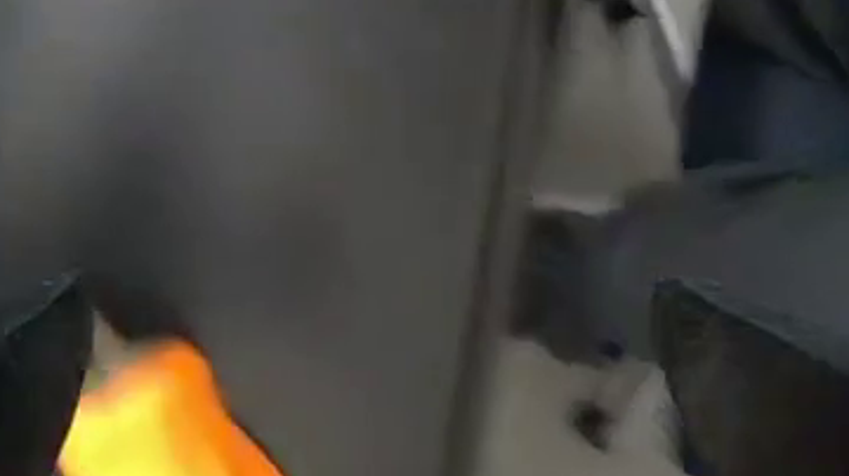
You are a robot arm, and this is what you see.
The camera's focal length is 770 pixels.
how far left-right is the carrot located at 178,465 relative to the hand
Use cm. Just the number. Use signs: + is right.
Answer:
-3.9
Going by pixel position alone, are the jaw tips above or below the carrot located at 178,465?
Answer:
above
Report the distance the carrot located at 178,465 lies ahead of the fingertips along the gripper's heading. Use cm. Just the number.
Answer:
3.5
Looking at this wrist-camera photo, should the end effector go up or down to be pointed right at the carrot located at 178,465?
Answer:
down
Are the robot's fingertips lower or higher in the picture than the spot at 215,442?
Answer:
higher
